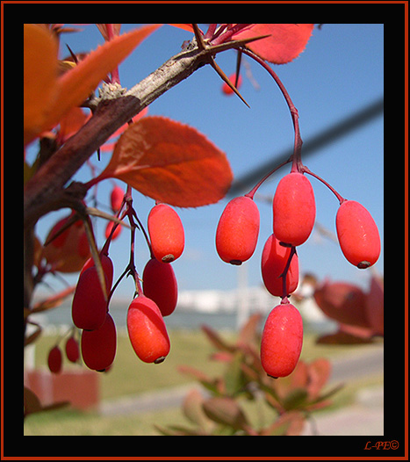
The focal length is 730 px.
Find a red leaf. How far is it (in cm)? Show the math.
Pixel: (170, 162)
Opposite edges: (116, 147), (230, 182)
Apparent span = sqrt((230 - 116)^2 + (182 - 147)^2) = 119 px
Actual span ≈ 1.7 cm
Depth = focal length * actual span / apparent span = 730 * 1.7 / 119 = 10.4 cm
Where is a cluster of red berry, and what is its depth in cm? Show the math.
Pixel: (286, 256)
Opposite edges: (267, 371), (307, 169)
Apparent span = sqrt((307 - 267)^2 + (371 - 169)^2) = 206 px
Actual span ≈ 3.2 cm
Depth = focal length * actual span / apparent span = 730 * 3.2 / 206 = 11.3 cm
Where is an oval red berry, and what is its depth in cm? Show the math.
Pixel: (282, 341)
Opposite edges: (276, 377), (287, 303)
Apparent span = sqrt((287 - 276)^2 + (377 - 303)^2) = 75 px
Actual span ≈ 1.1 cm
Depth = focal length * actual span / apparent span = 730 * 1.1 / 75 = 10.7 cm
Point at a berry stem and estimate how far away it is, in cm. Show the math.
Pixel: (291, 109)
Opposite edges: (247, 48), (302, 169)
Apparent span = sqrt((302 - 247)^2 + (169 - 48)^2) = 133 px
Actual span ≈ 2.1 cm
Depth = focal length * actual span / apparent span = 730 * 2.1 / 133 = 11.5 cm
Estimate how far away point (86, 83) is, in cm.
9.2
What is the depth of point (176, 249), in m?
0.113
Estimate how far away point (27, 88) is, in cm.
8.9
